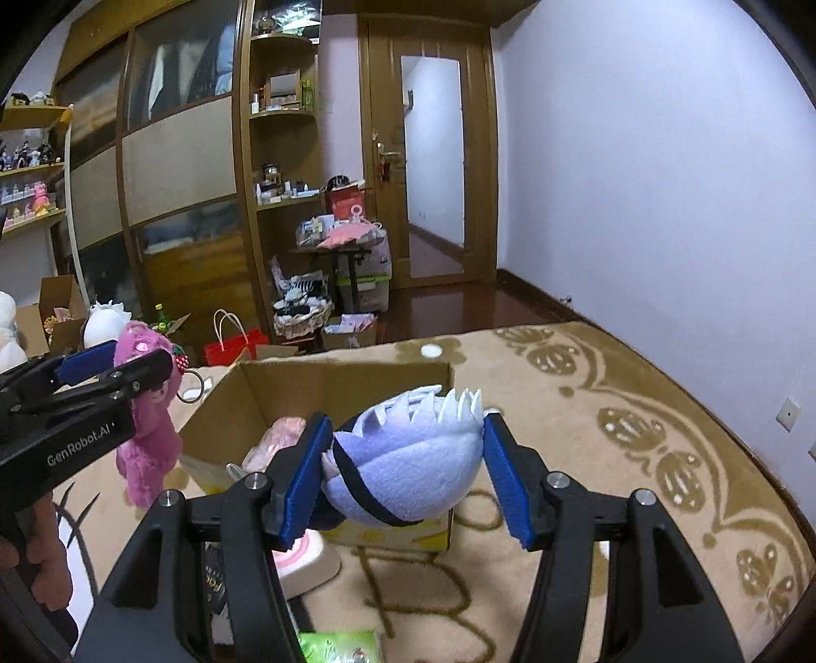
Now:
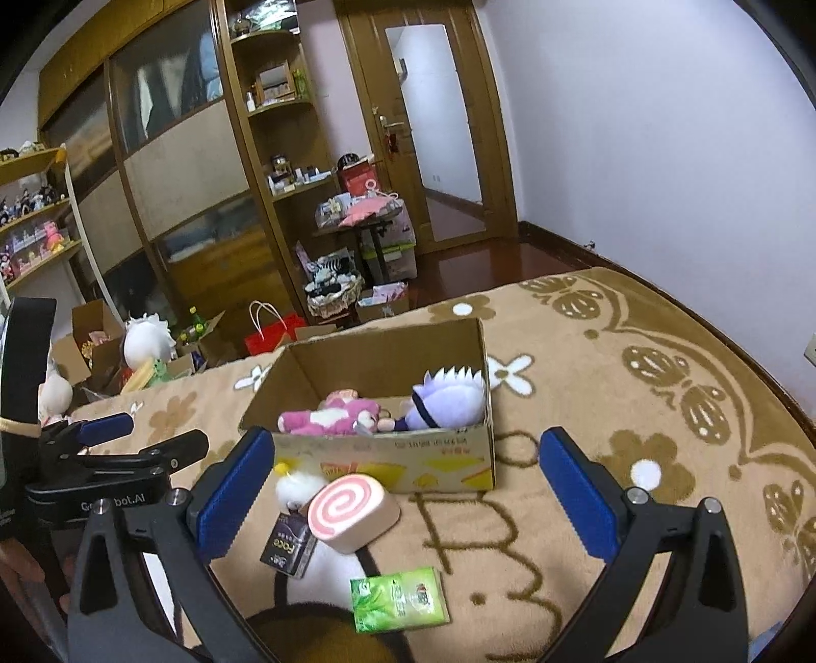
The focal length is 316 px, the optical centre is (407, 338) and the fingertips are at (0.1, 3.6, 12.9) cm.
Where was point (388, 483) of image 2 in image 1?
[329, 532]
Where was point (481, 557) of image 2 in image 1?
[428, 623]
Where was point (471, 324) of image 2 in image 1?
[441, 369]
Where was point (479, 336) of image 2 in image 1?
[449, 381]
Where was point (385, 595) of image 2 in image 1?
[317, 655]
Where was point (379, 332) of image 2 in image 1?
[339, 364]
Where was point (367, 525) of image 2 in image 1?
[303, 575]
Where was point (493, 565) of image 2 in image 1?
[441, 632]
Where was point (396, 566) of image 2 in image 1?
[333, 624]
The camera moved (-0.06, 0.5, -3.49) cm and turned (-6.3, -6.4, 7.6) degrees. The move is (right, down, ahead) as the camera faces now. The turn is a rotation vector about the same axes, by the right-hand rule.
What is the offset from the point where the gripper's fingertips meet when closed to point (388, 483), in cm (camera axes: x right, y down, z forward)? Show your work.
Match in image 1: (329, 532)
Lens distortion: too large to triangulate
Depth by eye ≈ 28.8 cm
Right of the camera ≈ -1.9 cm
Down from the camera ≈ 14.3 cm
Offset = (right, down, depth) − fingertips = (-1.9, 14.3, 28.8) − (0.1, 3.6, 12.9) = (-2.0, 10.7, 15.9) cm
Between the fingers? no
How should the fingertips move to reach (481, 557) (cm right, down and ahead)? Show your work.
Match in image 1: (428, 623)
Lens distortion: noticeable, but triangulation still works here
With the camera's turn undone = (428, 623) rotated by (6.3, 6.4, -7.6) degrees = (494, 563)
Parallax in x = 494 − 481 = 13 px
Pixels from centre = 494 − 407 = 87 px
Depth = (focal length × move right − pixels from centre × move ahead) / parallax = (316 × (-0.06) − 87 × (-3.49)) / 13 = (-18.96 − (-303.63)) / 13 = 284.67 / 13 = 21.9 cm
Right of the camera ≈ 6.4 cm
Down from the camera ≈ 19.0 cm
Offset = (right, down, depth) − fingertips = (6.4, 19.0, 21.9) − (0.1, 3.6, 12.9) = (6.3, 15.4, 9.0) cm
Between the fingers? no
